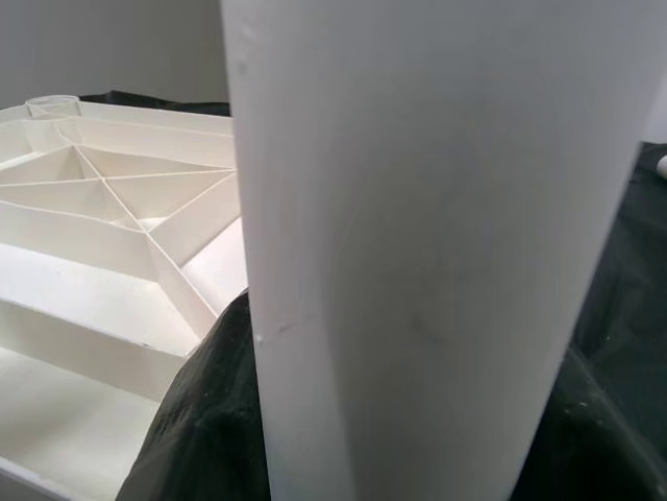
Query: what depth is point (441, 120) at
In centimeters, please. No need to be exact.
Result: approximately 4 centimeters
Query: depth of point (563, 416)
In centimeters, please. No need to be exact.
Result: approximately 6 centimeters
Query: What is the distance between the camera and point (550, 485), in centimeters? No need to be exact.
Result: approximately 6 centimeters
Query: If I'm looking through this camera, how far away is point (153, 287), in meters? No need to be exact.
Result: approximately 0.26 meters
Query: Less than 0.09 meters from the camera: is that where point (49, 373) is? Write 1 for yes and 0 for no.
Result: 0
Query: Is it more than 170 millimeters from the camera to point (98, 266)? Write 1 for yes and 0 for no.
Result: 1
